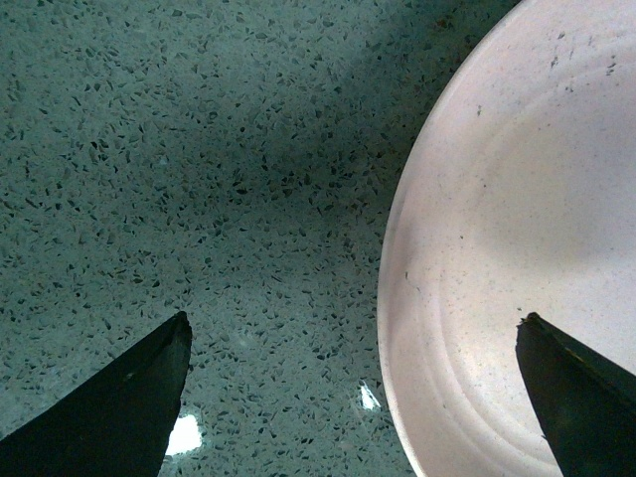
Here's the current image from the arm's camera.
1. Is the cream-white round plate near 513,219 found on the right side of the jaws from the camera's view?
Yes
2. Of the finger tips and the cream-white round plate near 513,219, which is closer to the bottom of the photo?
The finger tips
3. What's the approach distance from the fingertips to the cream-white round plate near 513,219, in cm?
4.9 cm
